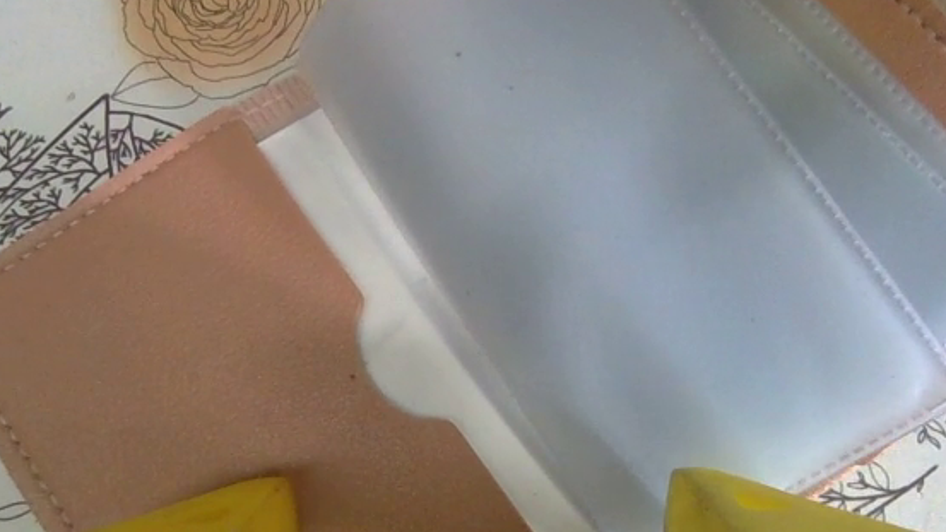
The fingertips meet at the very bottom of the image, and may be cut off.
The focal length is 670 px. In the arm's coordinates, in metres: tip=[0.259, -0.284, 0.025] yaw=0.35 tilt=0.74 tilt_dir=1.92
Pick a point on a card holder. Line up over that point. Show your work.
Card holder: at (175, 348)
Spot straight below the gripper: (482, 505)
Error right in the image ≈ -0.046 m
Error up in the image ≈ 0.023 m
Image right, in the arm's axes = (cos(yaw), sin(yaw)) = (cos(0.35), sin(0.35)) = (0.939, 0.343)
Image up, in the arm's axes = (-sin(yaw), cos(yaw)) = (-0.343, 0.939)
Move = error right × image right + error up × image up = -0.046 × (0.939, 0.343) + 0.023 × (-0.343, 0.939) = (-0.051, 0.006) m
Target = tip + move = (0.259, -0.284) + (-0.051, 0.006) = (0.208, -0.278) m
Distance to move = √((-0.051)² + 0.006²) = 0.051 m
Lined up already (within 0.02 m)? 0.051 ≥ 0.02, so no
